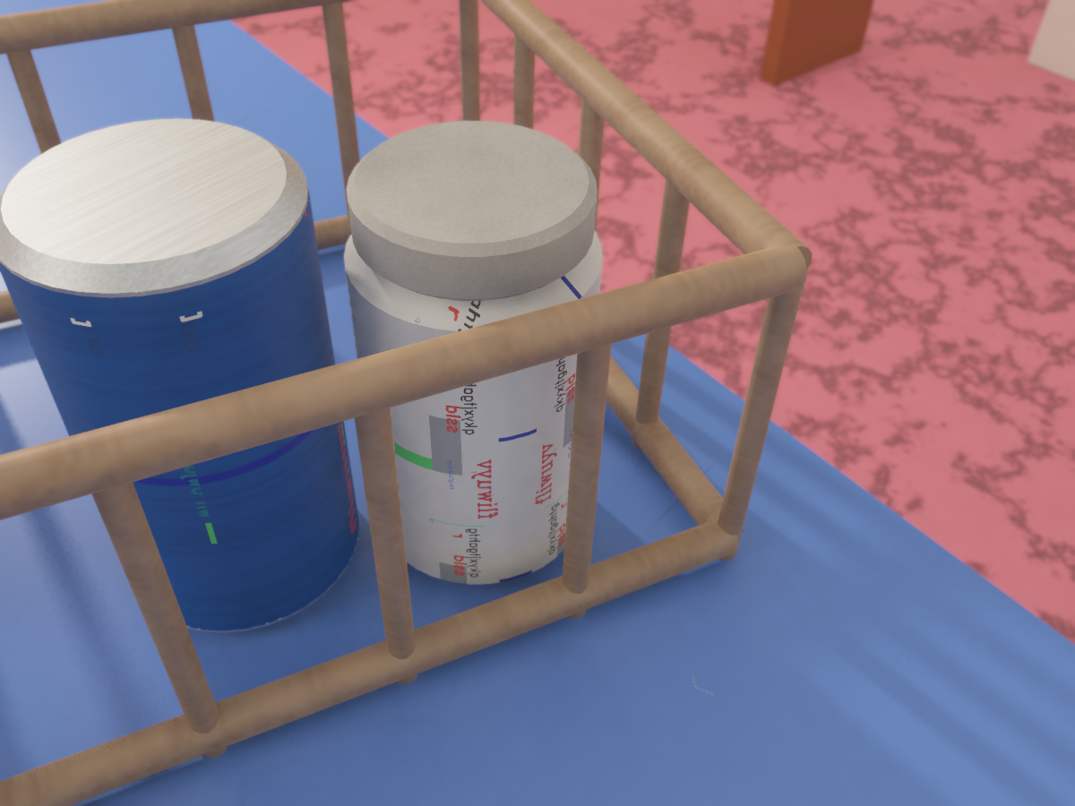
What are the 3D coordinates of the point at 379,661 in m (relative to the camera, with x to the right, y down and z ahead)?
(-0.040, 0.066, 0.257)

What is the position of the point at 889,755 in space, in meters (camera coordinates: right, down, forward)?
(0.089, 0.089, 0.255)

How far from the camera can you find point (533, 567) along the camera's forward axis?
0.936ft

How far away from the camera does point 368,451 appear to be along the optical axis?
20.6 cm

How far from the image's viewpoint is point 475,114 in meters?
0.394

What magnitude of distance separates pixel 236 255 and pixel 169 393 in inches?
1.35

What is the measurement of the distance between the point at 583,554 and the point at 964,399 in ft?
4.594

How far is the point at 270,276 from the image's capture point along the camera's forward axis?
0.688 feet

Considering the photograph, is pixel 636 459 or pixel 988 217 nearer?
pixel 636 459

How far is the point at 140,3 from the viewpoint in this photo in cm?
31.8

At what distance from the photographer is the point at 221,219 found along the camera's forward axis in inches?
8.10

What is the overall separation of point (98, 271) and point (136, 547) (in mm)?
54

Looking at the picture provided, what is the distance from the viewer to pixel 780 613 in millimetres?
286

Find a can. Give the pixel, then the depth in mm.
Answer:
(184,316), 201 mm

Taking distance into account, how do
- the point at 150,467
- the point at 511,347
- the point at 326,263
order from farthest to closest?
the point at 326,263
the point at 511,347
the point at 150,467

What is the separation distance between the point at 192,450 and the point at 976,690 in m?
0.210

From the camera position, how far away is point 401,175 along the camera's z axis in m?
0.229

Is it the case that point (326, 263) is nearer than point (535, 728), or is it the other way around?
point (535, 728)
